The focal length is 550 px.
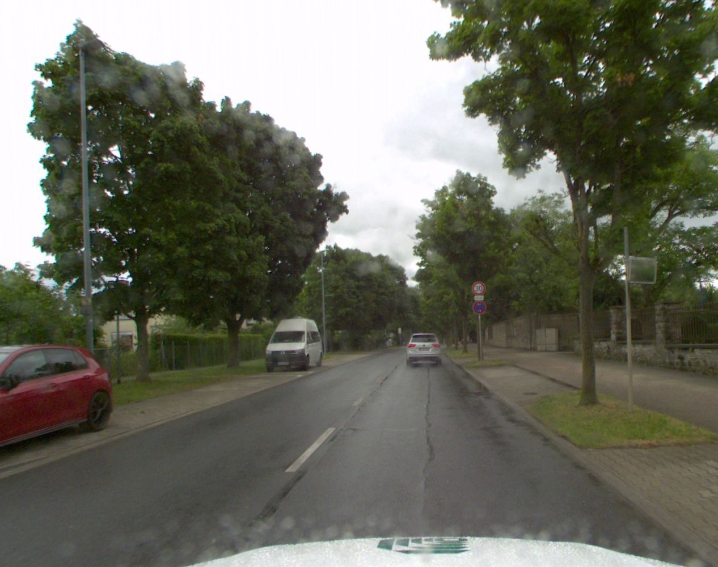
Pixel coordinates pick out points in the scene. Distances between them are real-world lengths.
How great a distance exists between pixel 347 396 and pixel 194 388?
18.6ft

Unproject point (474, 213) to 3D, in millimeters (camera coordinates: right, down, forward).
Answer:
(5359, -3117, 25062)

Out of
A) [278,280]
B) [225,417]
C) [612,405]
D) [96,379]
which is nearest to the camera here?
[612,405]

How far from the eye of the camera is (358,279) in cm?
5388

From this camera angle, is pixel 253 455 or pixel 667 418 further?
pixel 667 418

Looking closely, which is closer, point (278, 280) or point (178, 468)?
point (178, 468)

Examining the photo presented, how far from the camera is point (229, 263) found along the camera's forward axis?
61.2ft

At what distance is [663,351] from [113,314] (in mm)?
17603

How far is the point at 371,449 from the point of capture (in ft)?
23.5

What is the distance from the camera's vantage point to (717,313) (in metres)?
13.1

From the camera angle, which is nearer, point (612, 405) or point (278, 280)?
point (612, 405)

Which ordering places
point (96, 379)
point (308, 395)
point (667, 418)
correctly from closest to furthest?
point (667, 418)
point (96, 379)
point (308, 395)

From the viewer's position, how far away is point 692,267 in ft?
78.9

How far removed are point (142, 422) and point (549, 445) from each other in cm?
706

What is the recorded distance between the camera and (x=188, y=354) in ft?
108

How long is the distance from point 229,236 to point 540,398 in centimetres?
1148

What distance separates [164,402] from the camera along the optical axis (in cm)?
1309

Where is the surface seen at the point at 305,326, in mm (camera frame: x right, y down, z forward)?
(-2401, 2067, 26517)

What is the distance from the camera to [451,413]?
34.2ft

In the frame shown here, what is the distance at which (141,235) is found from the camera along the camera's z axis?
20.0m

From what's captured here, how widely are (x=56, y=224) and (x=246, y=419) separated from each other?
10.8 metres

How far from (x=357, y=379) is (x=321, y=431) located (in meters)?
10.1

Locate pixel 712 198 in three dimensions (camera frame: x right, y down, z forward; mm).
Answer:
(16820, -3991, 24881)
